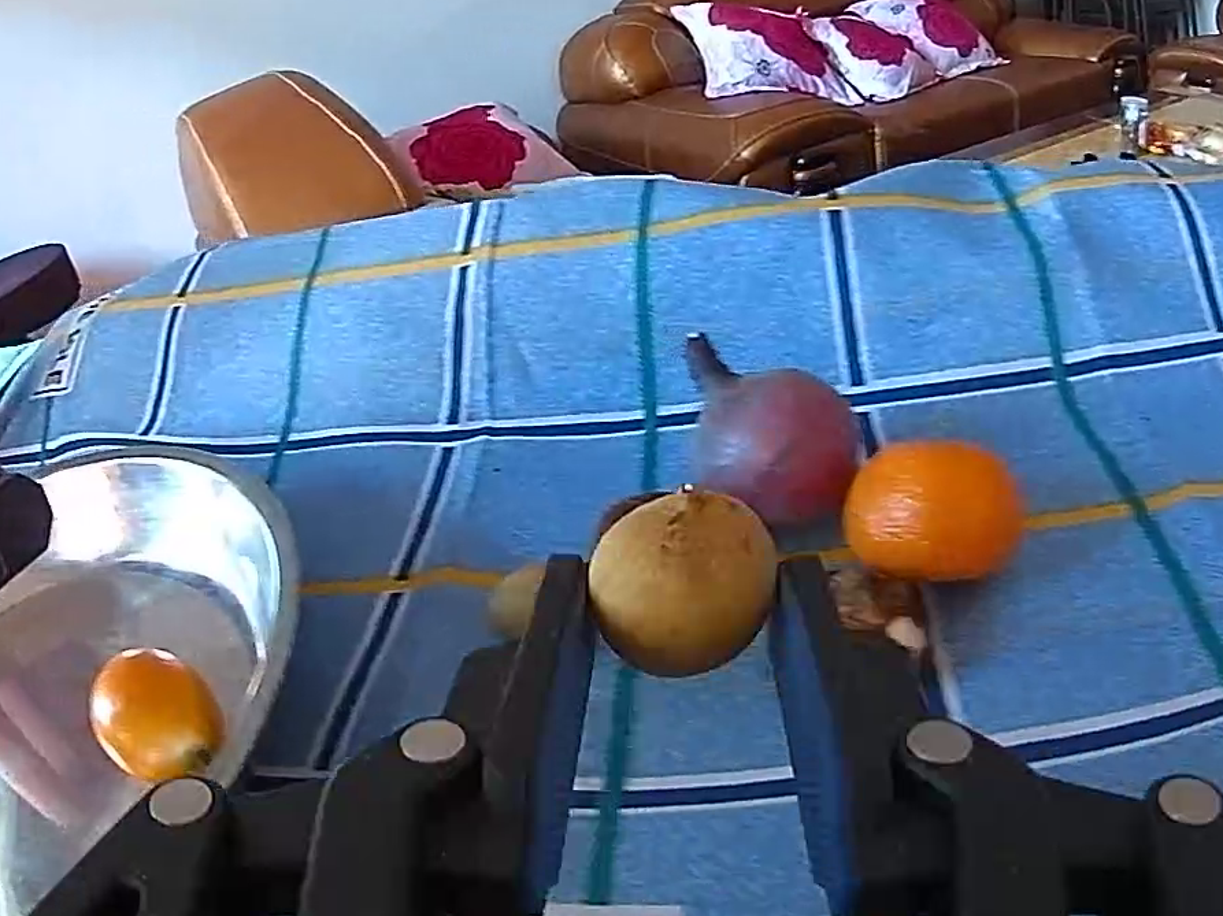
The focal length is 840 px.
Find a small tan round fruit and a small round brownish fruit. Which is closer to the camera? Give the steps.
Small tan round fruit: at (684, 573), depth ≈ 10.7 cm
Small round brownish fruit: at (152, 709), depth ≈ 17.5 cm
Comparison: 10.7 < 17.5
Closer to the camera: small tan round fruit
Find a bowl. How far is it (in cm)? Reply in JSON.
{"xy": [167, 548], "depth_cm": 26.7}
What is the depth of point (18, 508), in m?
0.14
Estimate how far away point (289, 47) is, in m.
2.13
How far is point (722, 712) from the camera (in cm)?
19.8
